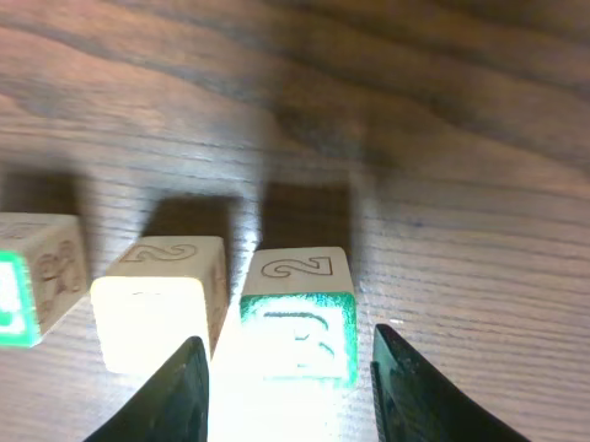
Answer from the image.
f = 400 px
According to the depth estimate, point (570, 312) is 0.135 metres from the camera.
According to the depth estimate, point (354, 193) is 0.123 metres from the camera.
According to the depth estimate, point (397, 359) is 0.077 metres from the camera.
